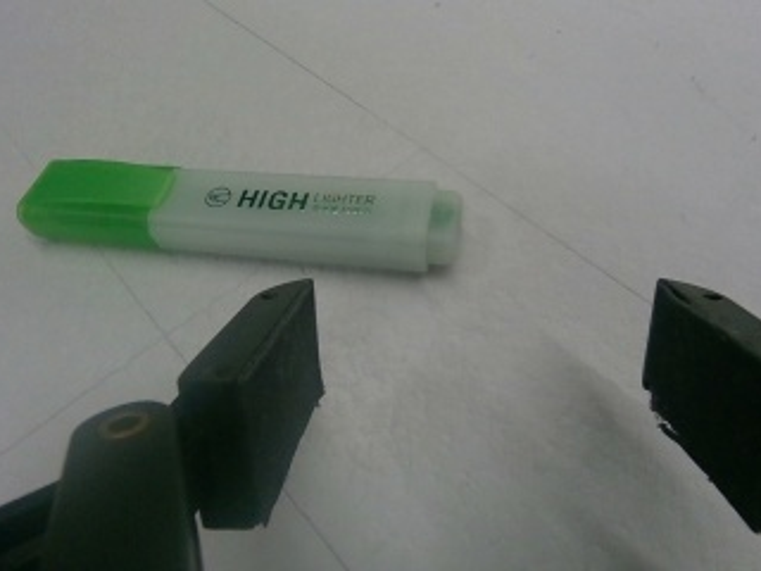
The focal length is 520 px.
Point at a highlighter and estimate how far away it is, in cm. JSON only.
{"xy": [369, 222], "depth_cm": 13.3}
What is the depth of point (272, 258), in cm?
14.2
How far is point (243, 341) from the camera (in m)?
0.07
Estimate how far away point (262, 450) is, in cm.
7.1
